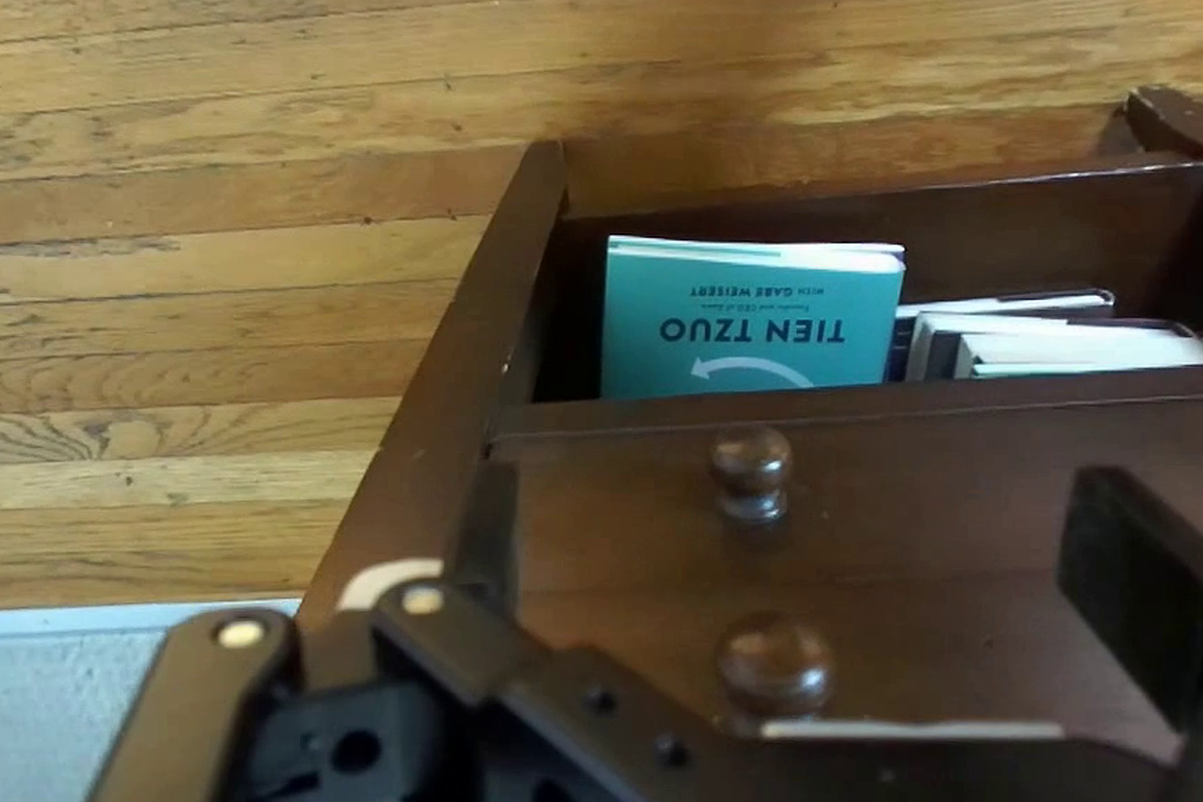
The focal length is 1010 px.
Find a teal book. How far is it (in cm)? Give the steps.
Position in the image: (754, 317)
Endpoints: (602, 317), (894, 326)
Apparent size = √((894 − 602)² + (326 − 317)²) = 292 px
Real size ≈ 16.3 cm
Depth = focal length × real size / apparent size = 1010 × 16.3 / 292 = 56.4 cm
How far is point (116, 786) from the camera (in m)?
0.09
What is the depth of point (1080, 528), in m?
0.16
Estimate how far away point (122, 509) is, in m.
0.97
